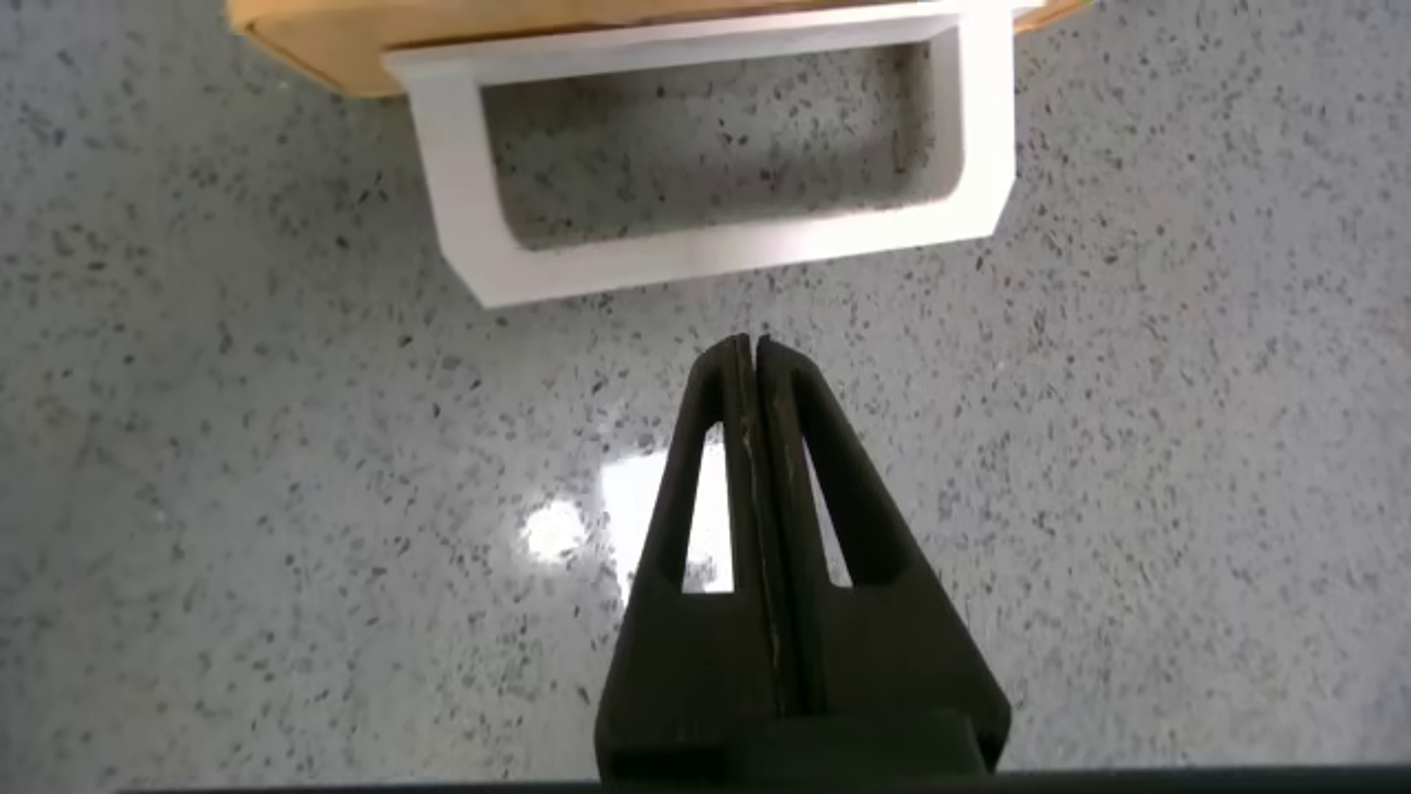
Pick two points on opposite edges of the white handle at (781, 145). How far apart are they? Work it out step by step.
Physical size ≈ 14.4 cm
Endpoints: (429, 180), (1013, 123)
Size in pixels = √((1013 - 429)² + (180 - 123)²) = 587 px
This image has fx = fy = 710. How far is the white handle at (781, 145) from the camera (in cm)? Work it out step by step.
Depth = focal length × physical size / size in pixels = 710 × 14.4 / 587 = 17.4 cm
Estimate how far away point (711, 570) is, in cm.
23.7
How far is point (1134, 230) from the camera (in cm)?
24.2
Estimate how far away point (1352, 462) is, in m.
0.281
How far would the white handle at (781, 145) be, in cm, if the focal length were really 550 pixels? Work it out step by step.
Depth = focal length × physical size / size in pixels = 550 × 14.4 / 587 = 13.5 cm
